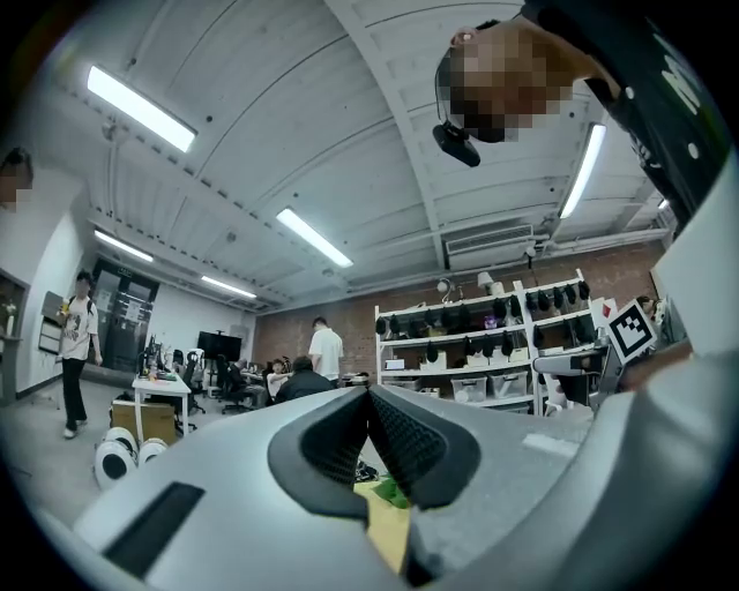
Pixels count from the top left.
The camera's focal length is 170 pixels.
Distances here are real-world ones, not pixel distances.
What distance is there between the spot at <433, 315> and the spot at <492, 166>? around 1.91m
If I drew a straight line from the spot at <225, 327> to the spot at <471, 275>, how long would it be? around 6.06m
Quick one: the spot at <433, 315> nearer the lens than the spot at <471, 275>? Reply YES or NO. YES
